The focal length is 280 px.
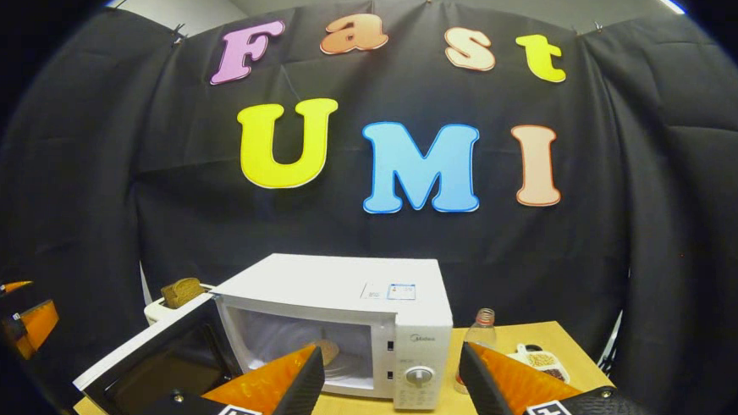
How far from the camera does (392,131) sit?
2.560 feet

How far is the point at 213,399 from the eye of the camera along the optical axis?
66 millimetres

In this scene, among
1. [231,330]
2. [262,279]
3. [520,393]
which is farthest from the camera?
[262,279]

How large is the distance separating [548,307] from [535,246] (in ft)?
0.865

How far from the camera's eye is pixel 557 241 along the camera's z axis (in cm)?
73.2

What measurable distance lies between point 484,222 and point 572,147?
458 millimetres

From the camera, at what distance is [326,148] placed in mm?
787

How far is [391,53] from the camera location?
2.536ft

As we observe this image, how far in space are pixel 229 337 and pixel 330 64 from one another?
35.15 inches

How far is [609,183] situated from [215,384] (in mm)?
1274

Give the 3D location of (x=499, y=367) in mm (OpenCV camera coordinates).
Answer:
(59, 82, 93)

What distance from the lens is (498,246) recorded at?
2.495 feet

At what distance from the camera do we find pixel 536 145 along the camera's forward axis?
74.5 centimetres

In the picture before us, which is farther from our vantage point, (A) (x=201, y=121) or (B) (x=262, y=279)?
(A) (x=201, y=121)

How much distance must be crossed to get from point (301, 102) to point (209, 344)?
0.768m

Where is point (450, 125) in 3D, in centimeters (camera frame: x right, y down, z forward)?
(24.3, -28.8, 77.0)

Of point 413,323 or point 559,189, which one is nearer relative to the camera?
point 413,323

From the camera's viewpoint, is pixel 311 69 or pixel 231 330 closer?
pixel 231 330

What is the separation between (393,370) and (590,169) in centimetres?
93.6

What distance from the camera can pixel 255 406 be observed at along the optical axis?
6.8 cm

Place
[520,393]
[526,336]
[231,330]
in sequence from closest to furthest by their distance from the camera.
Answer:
1. [520,393]
2. [231,330]
3. [526,336]

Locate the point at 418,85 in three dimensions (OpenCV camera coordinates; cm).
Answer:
(14.7, -44.1, 77.2)

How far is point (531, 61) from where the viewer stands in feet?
2.426
